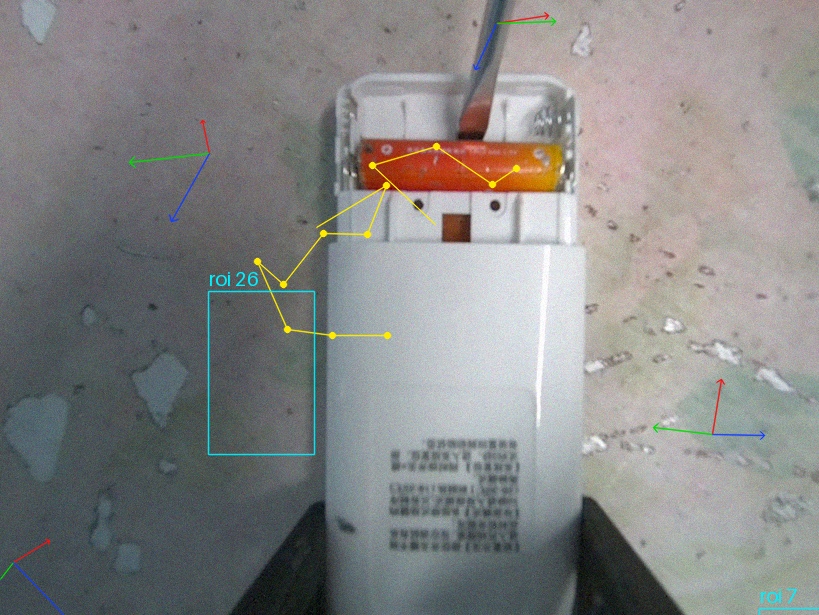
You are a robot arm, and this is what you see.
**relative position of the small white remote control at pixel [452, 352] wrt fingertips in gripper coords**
0.001m right, 0.038m up and 0.006m forward

